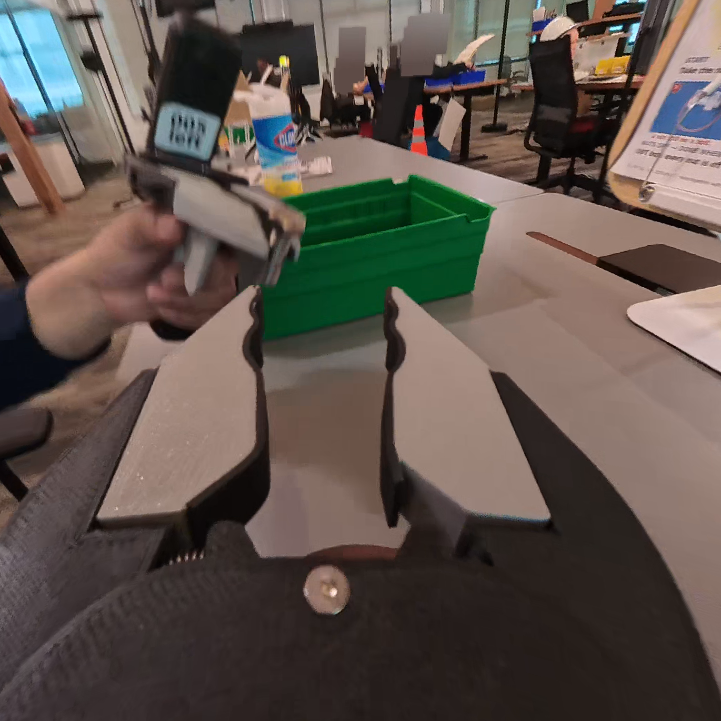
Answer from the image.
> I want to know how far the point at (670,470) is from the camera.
27.4 cm
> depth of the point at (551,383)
34.2 cm
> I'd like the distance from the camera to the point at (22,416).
43.5 cm
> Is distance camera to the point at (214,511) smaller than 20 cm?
yes
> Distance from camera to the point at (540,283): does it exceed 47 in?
no
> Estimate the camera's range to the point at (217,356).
9.4 cm
